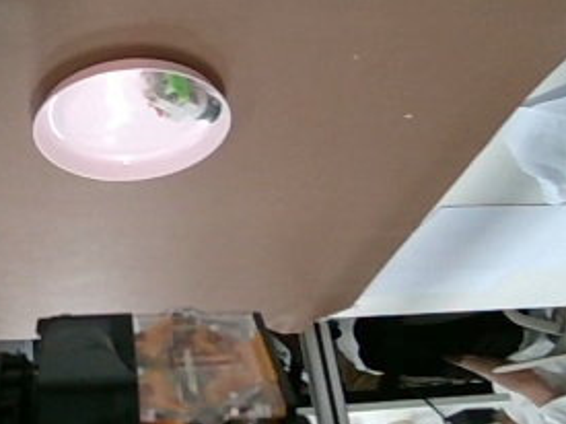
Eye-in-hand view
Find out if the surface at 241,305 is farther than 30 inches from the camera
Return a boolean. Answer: True
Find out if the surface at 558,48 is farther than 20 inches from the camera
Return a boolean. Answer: True
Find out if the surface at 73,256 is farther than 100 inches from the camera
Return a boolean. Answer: False
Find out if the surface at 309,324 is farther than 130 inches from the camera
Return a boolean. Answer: False
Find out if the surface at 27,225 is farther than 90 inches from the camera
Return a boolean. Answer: False
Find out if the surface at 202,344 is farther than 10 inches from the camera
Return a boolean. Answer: False
